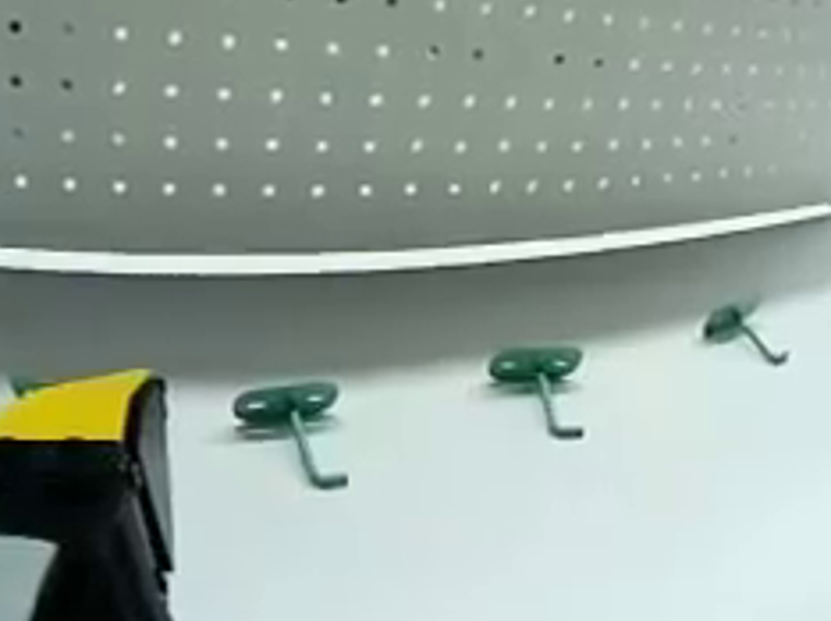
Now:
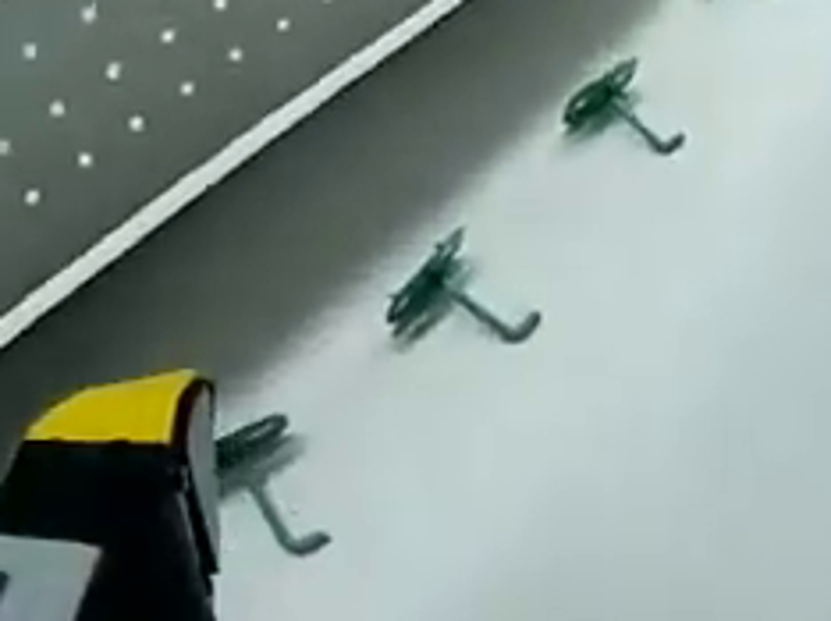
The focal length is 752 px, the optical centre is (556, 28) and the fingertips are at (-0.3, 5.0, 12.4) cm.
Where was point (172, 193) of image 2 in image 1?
[165, 259]
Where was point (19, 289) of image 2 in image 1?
[24, 239]
